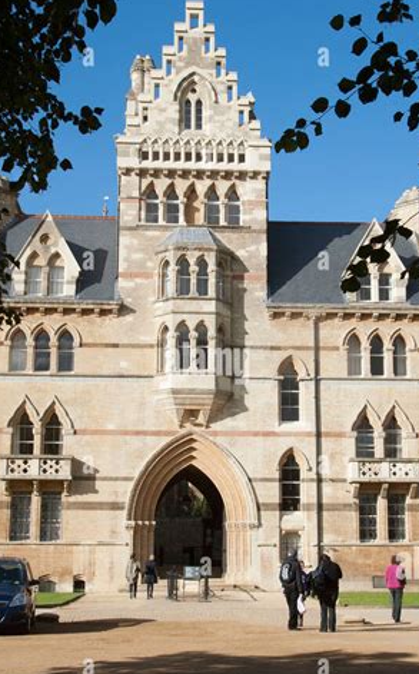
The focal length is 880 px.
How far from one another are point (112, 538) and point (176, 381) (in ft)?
21.6

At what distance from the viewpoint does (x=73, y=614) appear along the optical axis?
79.8 ft

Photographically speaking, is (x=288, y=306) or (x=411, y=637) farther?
(x=288, y=306)

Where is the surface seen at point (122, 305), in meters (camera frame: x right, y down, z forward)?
(-3.51, -1.25, 35.58)

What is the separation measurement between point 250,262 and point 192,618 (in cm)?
1727

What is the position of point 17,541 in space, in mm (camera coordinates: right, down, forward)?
(-7388, 7873, 33442)

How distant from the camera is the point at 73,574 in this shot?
1314 inches

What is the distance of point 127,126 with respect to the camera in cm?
3721

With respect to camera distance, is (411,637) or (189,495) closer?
(411,637)

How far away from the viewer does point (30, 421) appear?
1365 inches

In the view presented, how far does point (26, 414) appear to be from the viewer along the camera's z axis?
1366 inches

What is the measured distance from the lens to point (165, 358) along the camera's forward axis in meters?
34.8

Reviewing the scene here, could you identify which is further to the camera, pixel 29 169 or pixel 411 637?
pixel 411 637

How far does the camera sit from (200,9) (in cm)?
3892

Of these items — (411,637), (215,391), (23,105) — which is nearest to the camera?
(23,105)

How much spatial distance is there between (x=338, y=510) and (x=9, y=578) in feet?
56.7

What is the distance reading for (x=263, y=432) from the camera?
34822 mm

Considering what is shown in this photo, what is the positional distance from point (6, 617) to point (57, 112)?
1213 cm

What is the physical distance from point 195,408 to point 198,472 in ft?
18.6

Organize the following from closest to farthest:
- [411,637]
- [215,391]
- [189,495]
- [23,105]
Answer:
[23,105] → [411,637] → [215,391] → [189,495]

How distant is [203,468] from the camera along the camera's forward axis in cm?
3499

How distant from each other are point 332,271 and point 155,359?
29.3ft

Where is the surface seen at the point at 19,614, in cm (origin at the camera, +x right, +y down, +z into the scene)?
(-416, 606, 1885)
